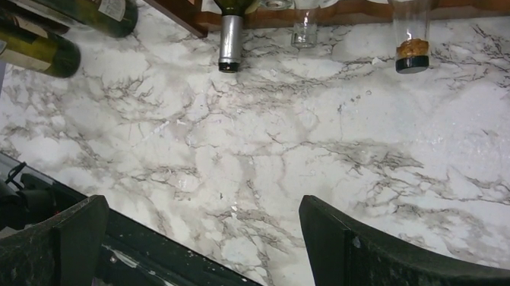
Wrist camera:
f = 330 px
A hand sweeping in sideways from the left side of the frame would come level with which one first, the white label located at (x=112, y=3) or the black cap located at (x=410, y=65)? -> The white label
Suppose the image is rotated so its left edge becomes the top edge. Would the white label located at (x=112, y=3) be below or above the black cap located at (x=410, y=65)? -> Above
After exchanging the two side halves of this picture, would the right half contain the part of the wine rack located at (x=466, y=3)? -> No
